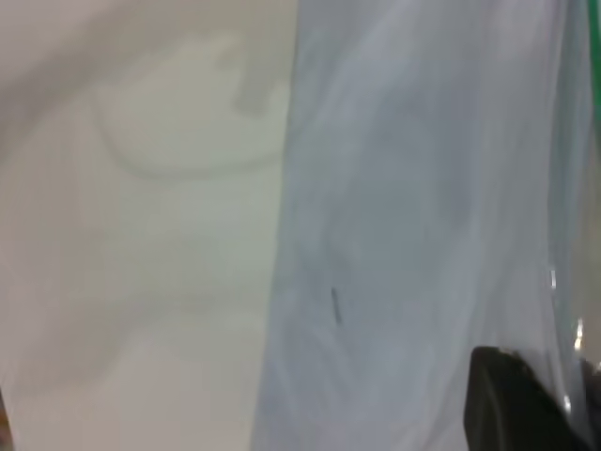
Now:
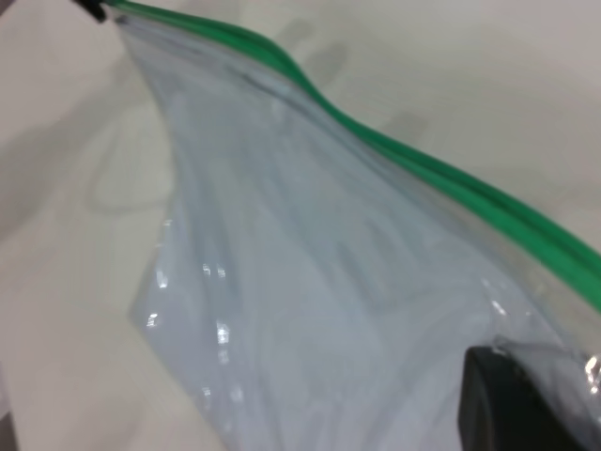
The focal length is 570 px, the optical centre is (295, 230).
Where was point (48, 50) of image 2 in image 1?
out of view
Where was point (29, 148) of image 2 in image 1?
[17, 46]
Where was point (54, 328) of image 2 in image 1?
[47, 245]
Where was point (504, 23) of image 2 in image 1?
out of view
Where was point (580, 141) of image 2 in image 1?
out of view
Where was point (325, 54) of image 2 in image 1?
out of view
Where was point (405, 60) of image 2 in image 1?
out of view
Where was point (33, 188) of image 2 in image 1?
[22, 90]
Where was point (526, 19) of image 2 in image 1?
out of view
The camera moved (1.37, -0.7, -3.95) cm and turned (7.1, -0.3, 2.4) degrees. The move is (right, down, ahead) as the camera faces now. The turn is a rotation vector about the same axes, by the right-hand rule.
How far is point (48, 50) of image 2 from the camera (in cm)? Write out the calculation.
In image 1: out of view, so can't triangulate
Depth by eye ≈ 56.9 cm
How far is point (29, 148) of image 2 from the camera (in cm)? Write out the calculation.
In image 1: (17, 46)
Lens distortion: small
With the camera's turn undone = (17, 46) rotated by (-7.1, 0.3, -2.4) degrees = (23, 133)
Shift in y = 133 − 148 = -15 px
Pixels from centre = 133 − 230 = -97 px
Depth = (focal length × move down − pixels from centre × move ahead) / shift = (570 × (-0.7) − (-97) × (-3.95)) / (-15) = (-399 − 383.15) / (-15) = -782.15 / (-15) = 52.1 cm
